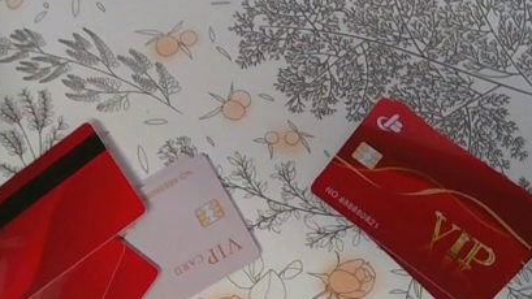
Q1. Sorting detections by x descending, would the tucked red card near <448, 215> come after or before an object sitting exactly at the image centre? Format: JSON
A1. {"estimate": "before"}

Q2. Is the tucked red card near <448, 215> closer to the image's left edge than to its right edge? Format: JSON
A2. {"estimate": "no"}

